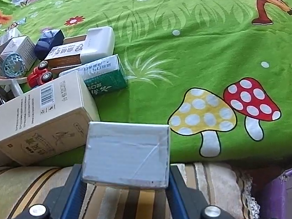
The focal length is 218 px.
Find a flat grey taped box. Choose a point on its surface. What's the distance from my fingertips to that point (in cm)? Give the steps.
Where the fingertips would meet: pixel (128, 172), depth ≈ 12.9 cm
Flat grey taped box: pixel (127, 154), depth ≈ 10.3 cm
Ahead = object depth − fingertip depth = 10.3 − 12.9 = -2.6 cm
Right of the fingertips ≈ -0.1 cm
Down from the fingertips ≈ -1.6 cm
Straight-line distance = √(ahead² + right² + down²) = √((-2.6)² + (-0.1)² + (-1.6)²) = 3.1 cm
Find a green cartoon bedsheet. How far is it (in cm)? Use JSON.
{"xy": [193, 42], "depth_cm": 25.1}
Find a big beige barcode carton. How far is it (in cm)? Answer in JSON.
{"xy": [45, 120], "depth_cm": 17.1}
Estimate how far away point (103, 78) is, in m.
0.217
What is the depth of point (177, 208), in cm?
8.2
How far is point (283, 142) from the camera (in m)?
0.161
